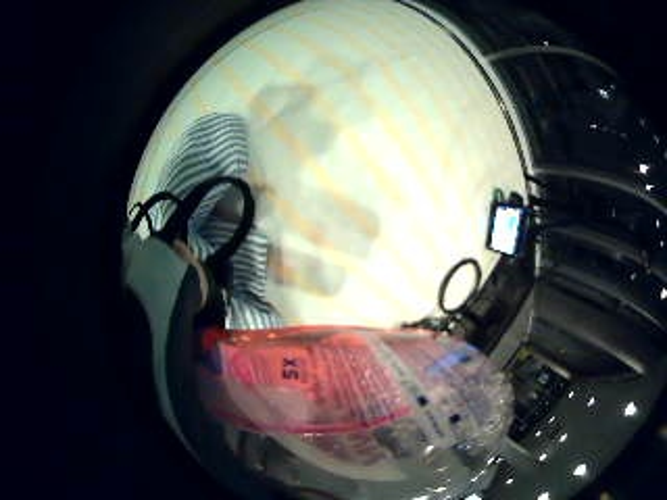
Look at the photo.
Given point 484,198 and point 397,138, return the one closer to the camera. point 397,138
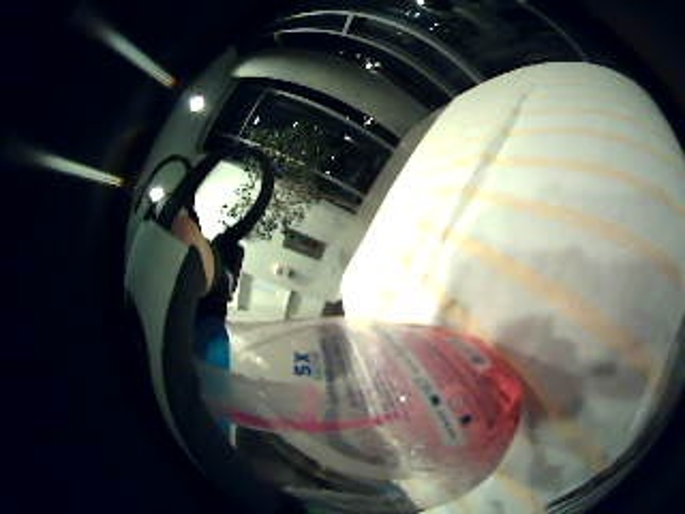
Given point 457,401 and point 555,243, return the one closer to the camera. point 457,401
